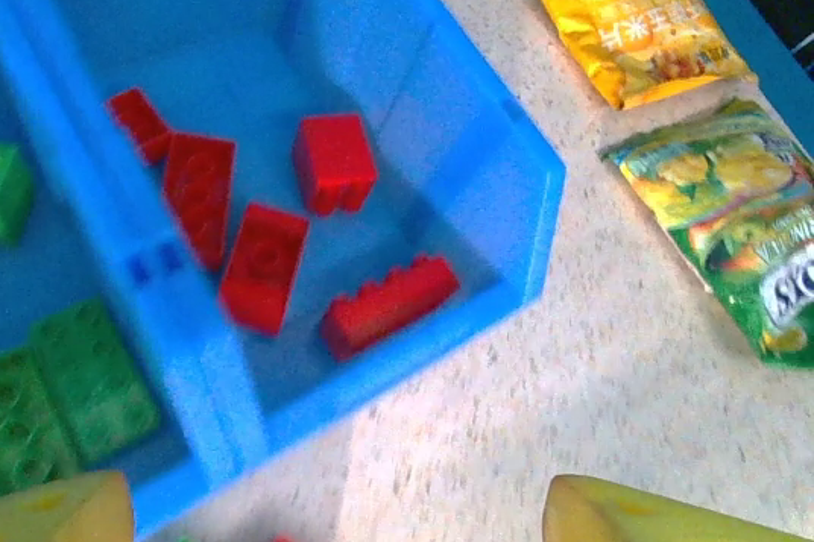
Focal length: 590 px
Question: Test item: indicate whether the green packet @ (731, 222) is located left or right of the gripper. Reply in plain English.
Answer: Relative to the end effector, the green packet @ (731, 222) falls on the right.

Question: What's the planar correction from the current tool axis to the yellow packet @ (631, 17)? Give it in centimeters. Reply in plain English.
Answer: For a straight-on approach to the yellow packet @ (631, 17), shift the end effector 19.9 cm to the right and 5.7 cm up.

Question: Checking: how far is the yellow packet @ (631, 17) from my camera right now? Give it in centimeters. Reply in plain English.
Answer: From the look of it, the yellow packet @ (631, 17) is 40.0 cm from the camera.

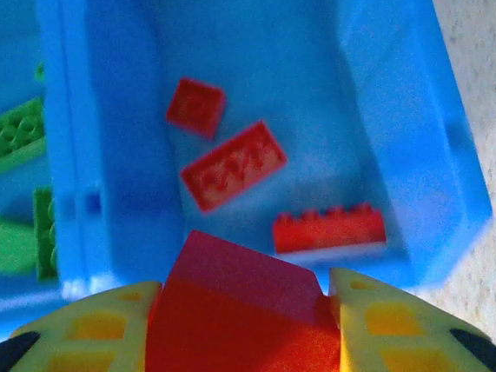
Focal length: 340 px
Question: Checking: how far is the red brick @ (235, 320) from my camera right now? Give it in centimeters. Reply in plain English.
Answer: From the look of it, the red brick @ (235, 320) is 6.7 cm from the camera.

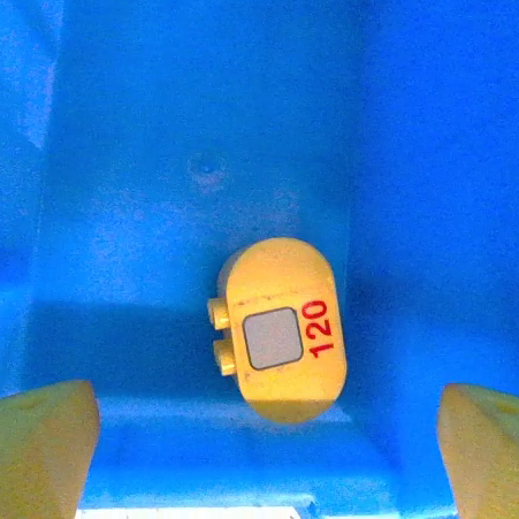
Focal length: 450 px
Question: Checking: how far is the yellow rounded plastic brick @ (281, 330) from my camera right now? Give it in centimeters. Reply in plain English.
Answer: From the look of it, the yellow rounded plastic brick @ (281, 330) is 15.1 cm from the camera.

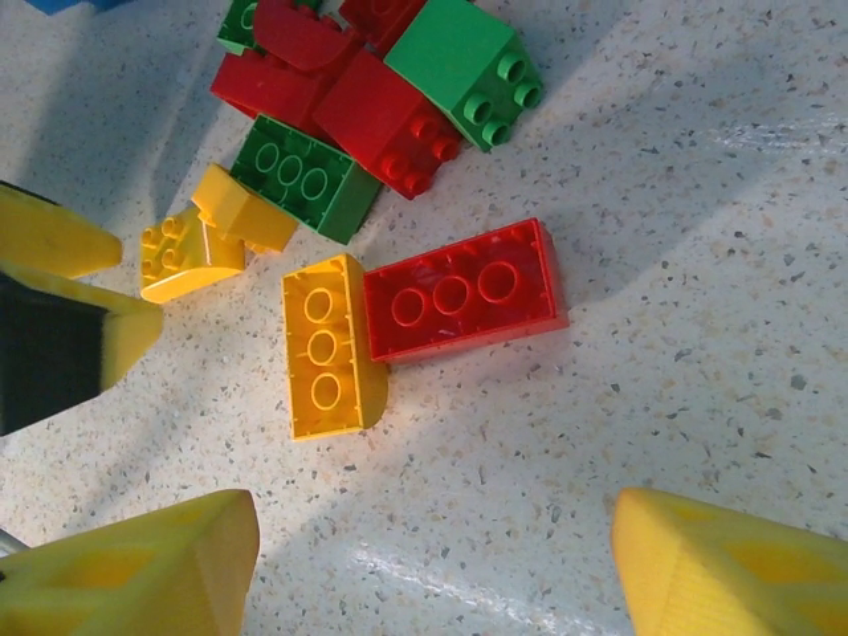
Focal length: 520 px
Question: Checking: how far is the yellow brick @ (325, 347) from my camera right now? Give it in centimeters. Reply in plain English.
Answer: From the look of it, the yellow brick @ (325, 347) is 19.0 cm from the camera.

